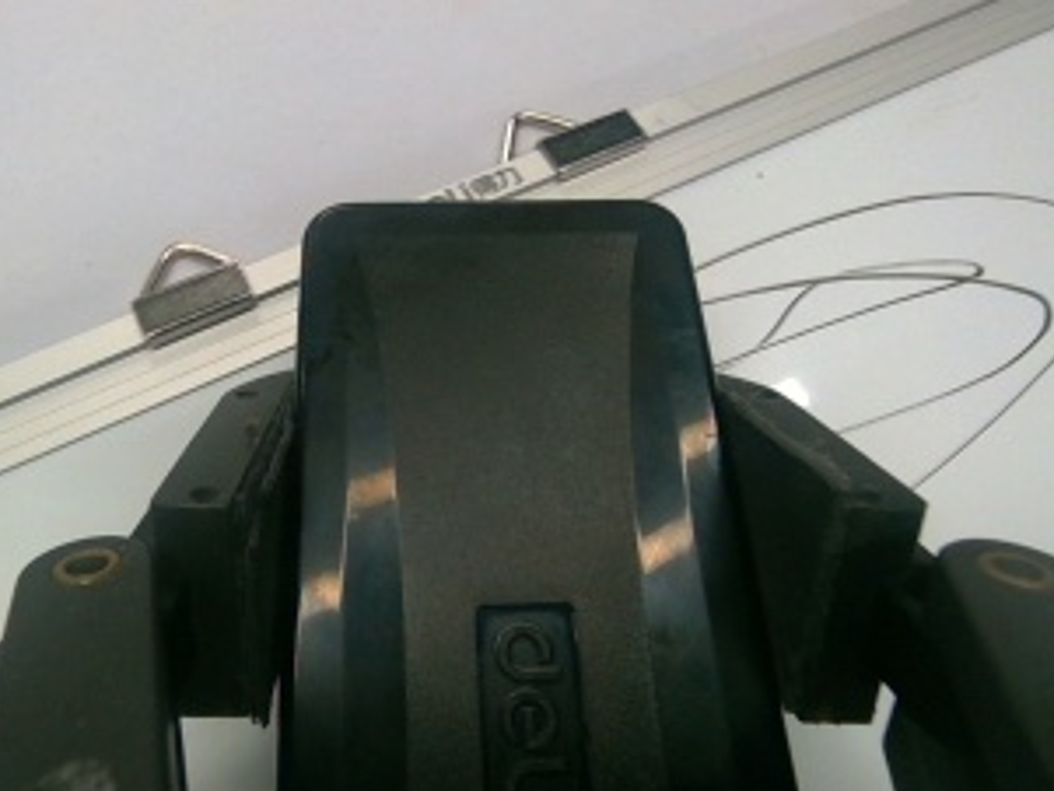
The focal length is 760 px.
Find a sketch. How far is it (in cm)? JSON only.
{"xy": [905, 309], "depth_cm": 12.9}
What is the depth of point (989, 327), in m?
0.13
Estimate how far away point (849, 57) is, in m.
0.15
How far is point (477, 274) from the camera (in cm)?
8.6
